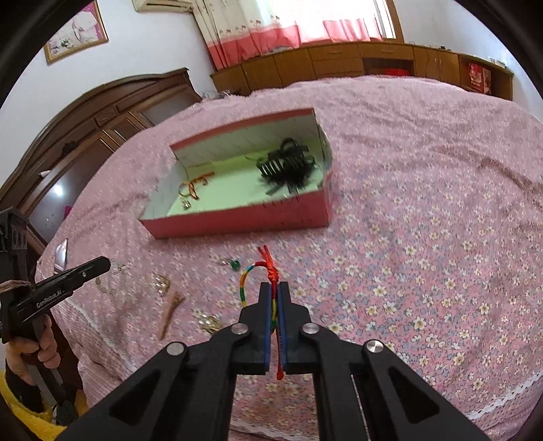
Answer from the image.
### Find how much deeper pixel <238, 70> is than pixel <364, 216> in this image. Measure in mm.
1527

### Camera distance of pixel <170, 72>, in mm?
1239

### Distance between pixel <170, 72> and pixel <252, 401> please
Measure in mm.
2104

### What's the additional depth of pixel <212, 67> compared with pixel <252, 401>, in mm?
1681

